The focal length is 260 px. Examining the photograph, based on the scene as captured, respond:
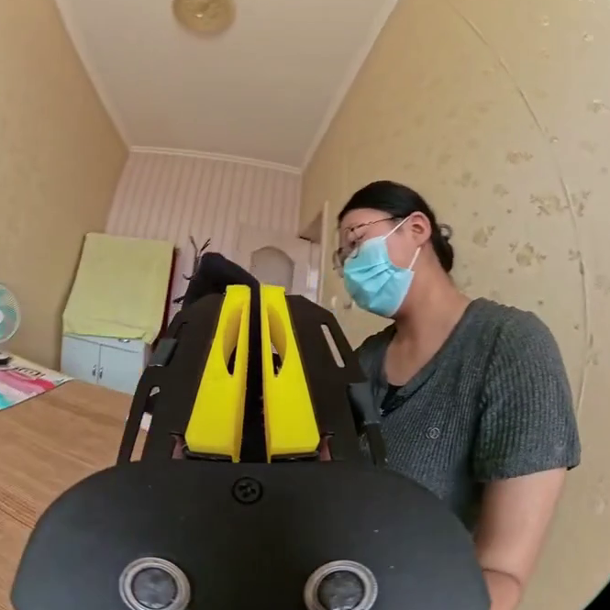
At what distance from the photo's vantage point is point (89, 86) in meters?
1.285

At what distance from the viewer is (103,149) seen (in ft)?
6.244

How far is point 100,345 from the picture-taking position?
1944 millimetres

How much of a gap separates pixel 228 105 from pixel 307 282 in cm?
214.4

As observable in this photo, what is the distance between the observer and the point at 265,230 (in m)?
2.908

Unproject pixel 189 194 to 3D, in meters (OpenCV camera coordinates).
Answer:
(-1.344, -1.312, 2.674)

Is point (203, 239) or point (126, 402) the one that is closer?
point (126, 402)

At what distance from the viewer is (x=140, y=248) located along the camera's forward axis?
224.8cm

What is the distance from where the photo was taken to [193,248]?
8.660 ft

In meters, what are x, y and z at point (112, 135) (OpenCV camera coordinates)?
(-2.106, -1.931, 1.960)

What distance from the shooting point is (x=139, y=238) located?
97.37 inches

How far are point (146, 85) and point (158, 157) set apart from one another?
106.5 centimetres

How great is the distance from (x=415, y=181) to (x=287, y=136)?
6.665ft

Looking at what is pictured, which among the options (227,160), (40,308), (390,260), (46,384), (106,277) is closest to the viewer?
(390,260)

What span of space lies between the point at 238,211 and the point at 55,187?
2.003 meters

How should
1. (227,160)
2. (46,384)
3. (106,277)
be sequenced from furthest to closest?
(227,160) > (106,277) > (46,384)

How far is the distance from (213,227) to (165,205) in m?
0.658

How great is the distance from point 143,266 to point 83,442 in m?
1.965

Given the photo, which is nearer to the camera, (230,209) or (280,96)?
(280,96)

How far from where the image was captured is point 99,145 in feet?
5.947

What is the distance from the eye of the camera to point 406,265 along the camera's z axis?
16.54 inches

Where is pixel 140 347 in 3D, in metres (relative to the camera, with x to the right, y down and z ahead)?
(-1.524, 0.422, 2.084)

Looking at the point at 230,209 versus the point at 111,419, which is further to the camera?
the point at 230,209
